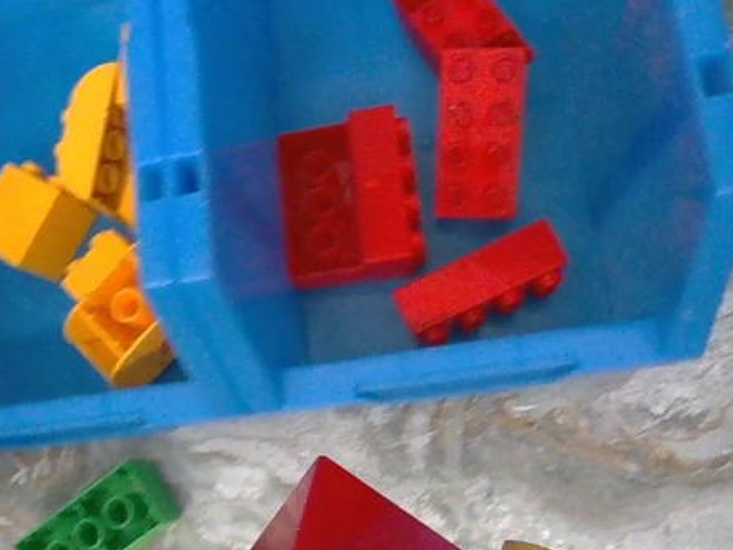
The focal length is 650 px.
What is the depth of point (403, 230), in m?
0.251
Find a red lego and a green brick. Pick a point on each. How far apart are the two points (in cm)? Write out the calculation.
Red lego: pixel (522, 261), depth ≈ 24.1 cm
Green brick: pixel (127, 502), depth ≈ 26.9 cm
Difference in the image plane ≈ 18.4 cm
Depth difference = 26.9 − 24.1 = 2.8 cm
Distance = √(difference in the image plane² + depth difference²) = √(18.4² + 2.8²) = 18.6 cm
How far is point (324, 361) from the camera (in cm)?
28.1
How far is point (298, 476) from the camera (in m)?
0.281
